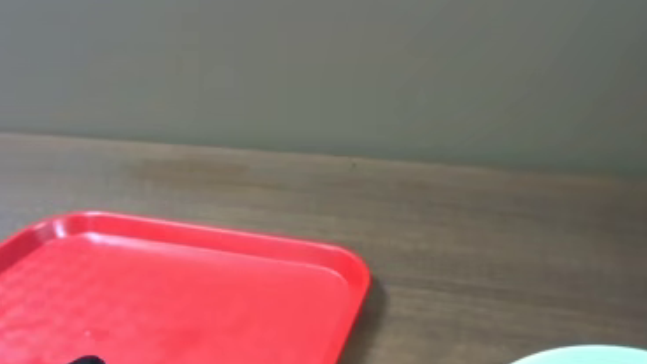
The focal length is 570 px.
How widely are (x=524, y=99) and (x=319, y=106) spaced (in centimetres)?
22.5

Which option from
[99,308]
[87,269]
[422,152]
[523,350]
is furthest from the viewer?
[422,152]

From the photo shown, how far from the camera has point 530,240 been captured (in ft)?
1.552

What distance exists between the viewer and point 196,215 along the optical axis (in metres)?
0.542

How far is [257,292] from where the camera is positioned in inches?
16.77

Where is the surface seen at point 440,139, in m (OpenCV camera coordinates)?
(0.131, -0.047, 0.625)

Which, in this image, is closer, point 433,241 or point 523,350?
point 523,350

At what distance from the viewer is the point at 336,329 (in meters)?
0.379

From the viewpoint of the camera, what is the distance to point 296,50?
0.624 meters

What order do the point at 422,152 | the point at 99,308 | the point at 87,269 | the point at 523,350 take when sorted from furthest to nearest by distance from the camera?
1. the point at 422,152
2. the point at 87,269
3. the point at 99,308
4. the point at 523,350

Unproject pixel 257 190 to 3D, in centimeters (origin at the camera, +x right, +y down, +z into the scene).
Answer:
(-6.4, 0.9, 58.3)

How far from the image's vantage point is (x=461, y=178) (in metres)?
0.587

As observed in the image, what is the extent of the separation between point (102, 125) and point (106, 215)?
0.251m

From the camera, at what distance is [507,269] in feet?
1.426

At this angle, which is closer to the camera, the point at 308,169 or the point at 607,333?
the point at 607,333

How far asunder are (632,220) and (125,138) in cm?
57.9

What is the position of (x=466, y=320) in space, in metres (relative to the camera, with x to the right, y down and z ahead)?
(0.099, 0.095, 0.384)

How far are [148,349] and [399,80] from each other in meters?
0.370

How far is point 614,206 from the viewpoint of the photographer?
0.517 metres

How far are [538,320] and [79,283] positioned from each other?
337mm

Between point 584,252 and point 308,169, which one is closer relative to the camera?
point 584,252

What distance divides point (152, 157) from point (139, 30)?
0.467 ft

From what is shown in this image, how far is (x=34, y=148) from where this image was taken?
0.712m
